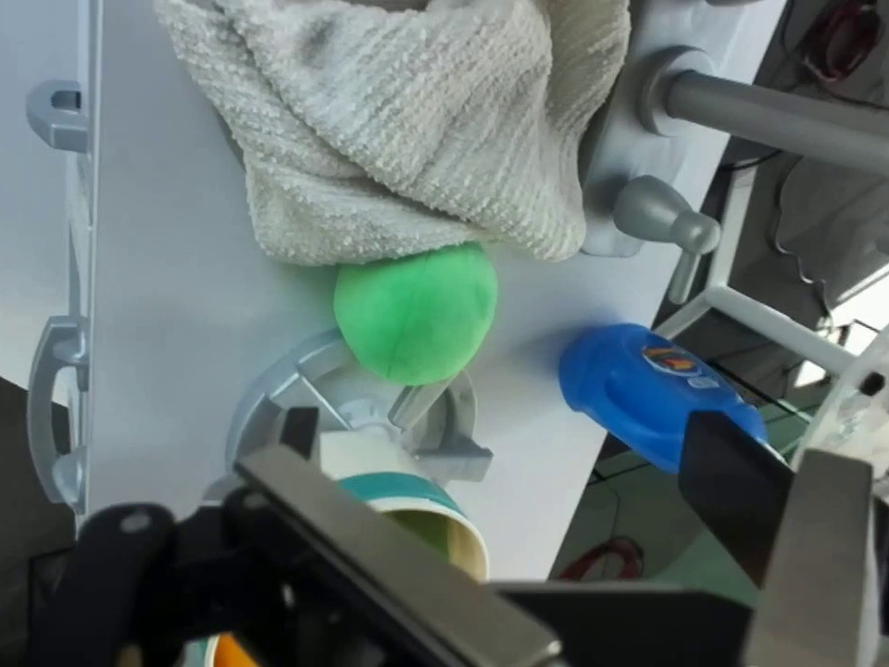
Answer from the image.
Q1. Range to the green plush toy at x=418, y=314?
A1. 0.256 m

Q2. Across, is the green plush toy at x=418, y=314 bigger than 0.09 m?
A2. No

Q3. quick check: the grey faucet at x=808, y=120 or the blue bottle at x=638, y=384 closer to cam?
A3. The grey faucet

